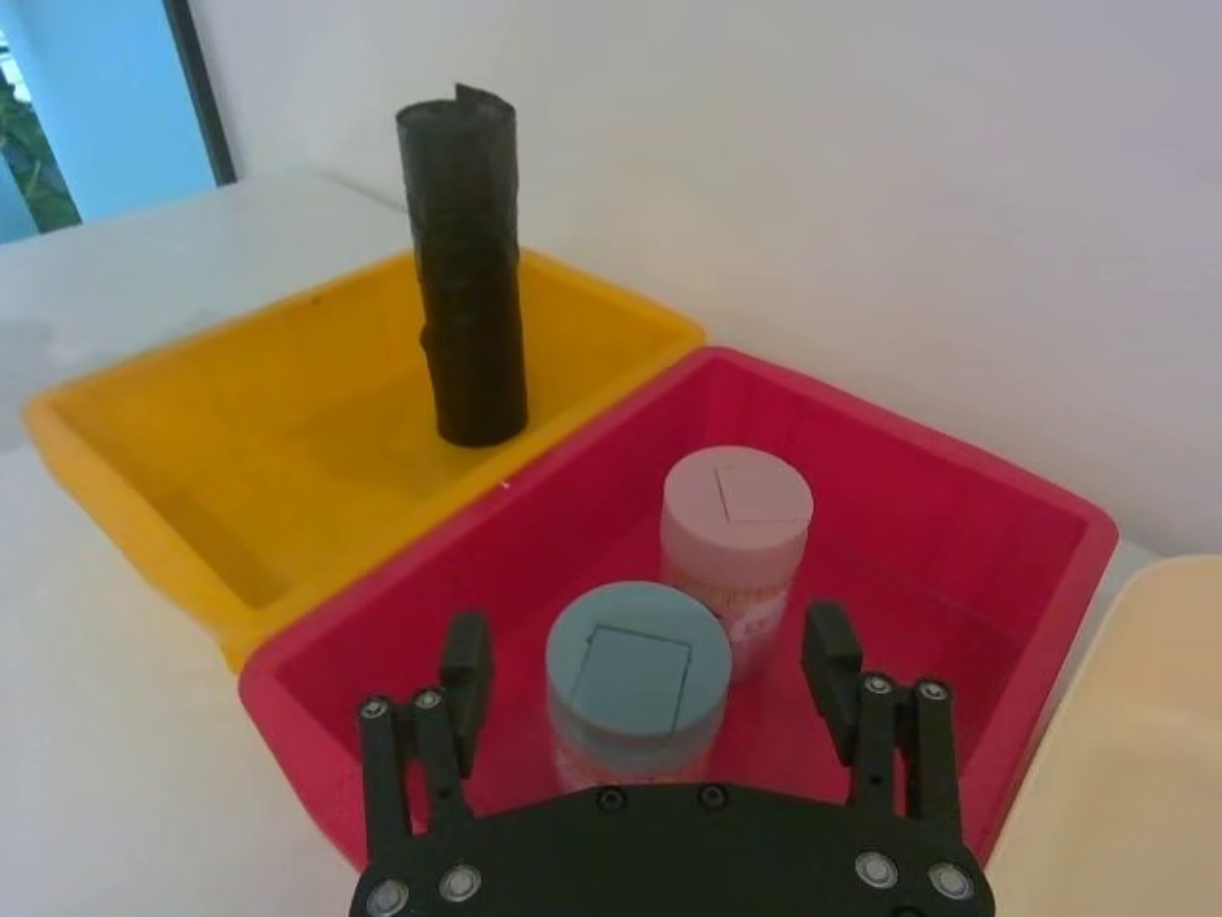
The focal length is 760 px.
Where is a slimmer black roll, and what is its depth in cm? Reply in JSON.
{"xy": [455, 144], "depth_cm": 29.4}
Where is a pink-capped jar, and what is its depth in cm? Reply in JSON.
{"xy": [736, 505], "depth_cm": 24.9}
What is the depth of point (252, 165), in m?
0.78
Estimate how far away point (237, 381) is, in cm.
36.4
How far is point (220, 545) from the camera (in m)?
0.34
